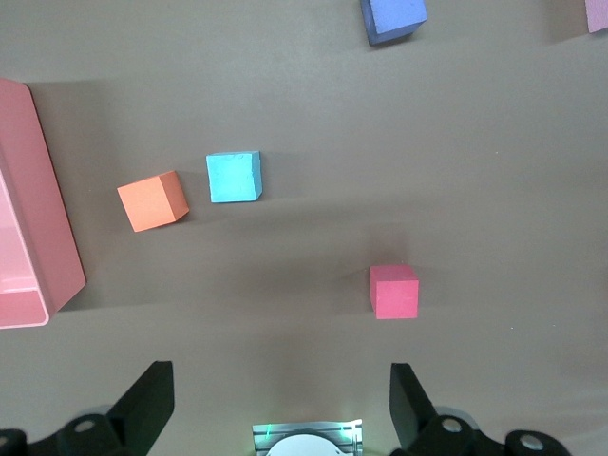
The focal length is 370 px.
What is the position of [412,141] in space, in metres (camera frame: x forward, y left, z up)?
(0.511, -0.147, 0.127)

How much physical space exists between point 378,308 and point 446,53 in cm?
35.4

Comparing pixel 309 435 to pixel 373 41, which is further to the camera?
pixel 309 435

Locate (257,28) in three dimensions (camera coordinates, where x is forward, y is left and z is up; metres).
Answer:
(0.472, 0.063, 0.264)

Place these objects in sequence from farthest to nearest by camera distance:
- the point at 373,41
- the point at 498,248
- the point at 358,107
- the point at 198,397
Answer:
the point at 198,397, the point at 498,248, the point at 358,107, the point at 373,41

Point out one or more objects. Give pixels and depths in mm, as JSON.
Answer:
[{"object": "red block", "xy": [394, 292], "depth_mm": 516}]

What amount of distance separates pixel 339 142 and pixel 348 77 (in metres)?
0.085

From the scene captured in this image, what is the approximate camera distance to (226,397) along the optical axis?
0.638 meters

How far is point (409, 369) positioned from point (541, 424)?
69.5 centimetres

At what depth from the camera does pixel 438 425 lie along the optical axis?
0.105 meters

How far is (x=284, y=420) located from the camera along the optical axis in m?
0.651

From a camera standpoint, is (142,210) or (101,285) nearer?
(142,210)

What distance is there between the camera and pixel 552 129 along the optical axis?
0.504 meters

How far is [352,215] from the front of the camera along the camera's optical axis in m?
0.542

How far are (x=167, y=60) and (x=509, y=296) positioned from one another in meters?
0.610

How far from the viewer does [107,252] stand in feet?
1.846

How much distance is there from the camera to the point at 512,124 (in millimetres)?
503

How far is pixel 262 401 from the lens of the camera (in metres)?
0.639
